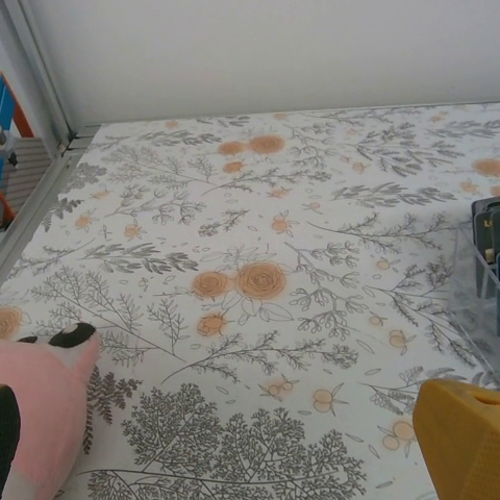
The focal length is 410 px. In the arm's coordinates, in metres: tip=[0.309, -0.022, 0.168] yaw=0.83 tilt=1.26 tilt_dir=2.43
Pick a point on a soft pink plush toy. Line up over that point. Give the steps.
Soft pink plush toy: at (49, 417)
Going straight down, the gripper lands: below the image
Error right in the image ≈ -0.093 m
Error up in the image ≈ 0.045 m
Image right, in the arm's axes = (cos(yaw), sin(yaw)) = (cos(0.83), sin(0.83)) = (0.675, 0.738)
Image up, in the arm's axes = (-sin(yaw), cos(yaw)) = (-0.738, 0.675)
Move = error right × image right + error up × image up = -0.093 × (0.675, 0.738) + 0.045 × (-0.738, 0.675) = (-0.096, -0.038) m
Goal = tip + move = (0.309, -0.022) + (-0.096, -0.038) = (0.213, -0.060) m
Length of the move = √((-0.096)² + (-0.038)²) = 0.103 m
Already lined up (within 0.02 m)? 0.103 ≥ 0.02, so no
